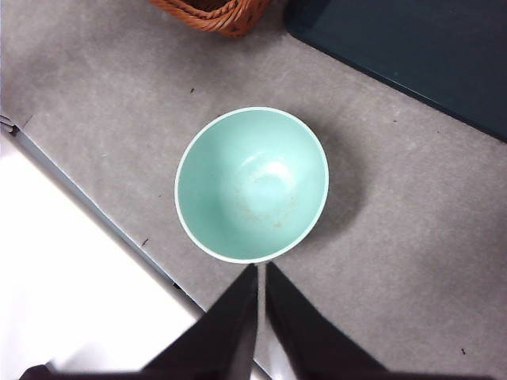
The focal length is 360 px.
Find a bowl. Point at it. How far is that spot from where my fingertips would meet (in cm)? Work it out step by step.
Where the fingertips would meet: at (262, 274), depth ≈ 12.3 cm
Bowl: at (251, 183), depth ≈ 32.0 cm
Ahead = object depth - fingertip depth = 32.0 - 12.3 = 19.7 cm
Right of the fingertips ≈ -0.8 cm
Down from the fingertips ≈ -3.5 cm
Distance = √(ahead² + right² + down²) = √(19.7² + (-0.8)² + (-3.5)²) = 20.0 cm
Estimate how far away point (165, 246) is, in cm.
33.5
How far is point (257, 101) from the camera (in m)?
0.343
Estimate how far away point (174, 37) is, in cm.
38.9
